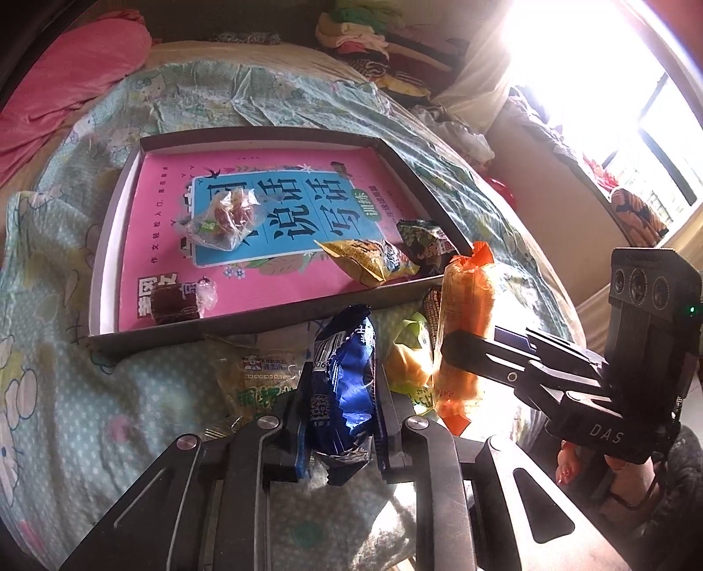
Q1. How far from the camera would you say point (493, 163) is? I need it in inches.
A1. 54.7 inches

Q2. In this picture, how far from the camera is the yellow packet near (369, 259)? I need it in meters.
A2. 0.140 meters

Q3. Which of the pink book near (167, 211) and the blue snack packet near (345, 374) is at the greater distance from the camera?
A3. The pink book

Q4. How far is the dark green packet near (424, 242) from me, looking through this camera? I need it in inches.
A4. 9.1 inches

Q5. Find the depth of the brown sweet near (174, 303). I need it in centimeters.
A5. 12.6 centimeters

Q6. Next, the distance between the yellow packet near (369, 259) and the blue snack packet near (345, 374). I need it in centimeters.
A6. 6.9 centimeters

